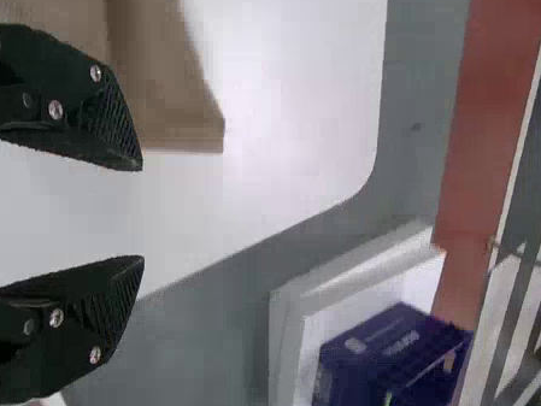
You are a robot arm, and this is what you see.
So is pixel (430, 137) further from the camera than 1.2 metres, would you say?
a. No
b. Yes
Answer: b. Yes
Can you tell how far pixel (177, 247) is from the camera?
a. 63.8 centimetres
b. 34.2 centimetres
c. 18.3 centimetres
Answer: b. 34.2 centimetres
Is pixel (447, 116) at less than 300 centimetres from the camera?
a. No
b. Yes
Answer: b. Yes
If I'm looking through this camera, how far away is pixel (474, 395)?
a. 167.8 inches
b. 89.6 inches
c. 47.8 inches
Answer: a. 167.8 inches
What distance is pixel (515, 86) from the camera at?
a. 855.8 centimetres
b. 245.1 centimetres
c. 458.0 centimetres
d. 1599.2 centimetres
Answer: b. 245.1 centimetres
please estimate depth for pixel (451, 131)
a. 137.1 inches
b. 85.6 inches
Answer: b. 85.6 inches
